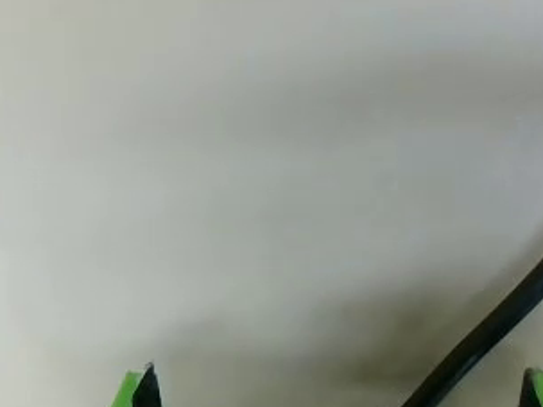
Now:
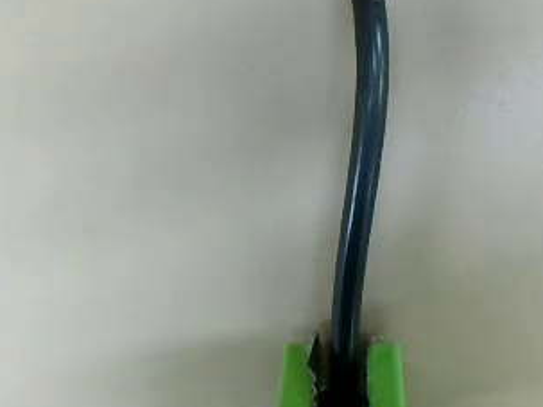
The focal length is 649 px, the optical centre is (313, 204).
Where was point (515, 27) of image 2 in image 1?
out of view
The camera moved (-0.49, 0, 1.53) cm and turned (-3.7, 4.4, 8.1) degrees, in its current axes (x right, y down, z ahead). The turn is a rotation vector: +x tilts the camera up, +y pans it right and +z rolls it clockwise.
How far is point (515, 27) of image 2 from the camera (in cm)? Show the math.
In image 1: out of view, so can't triangulate
Depth by eye ≈ 13.4 cm
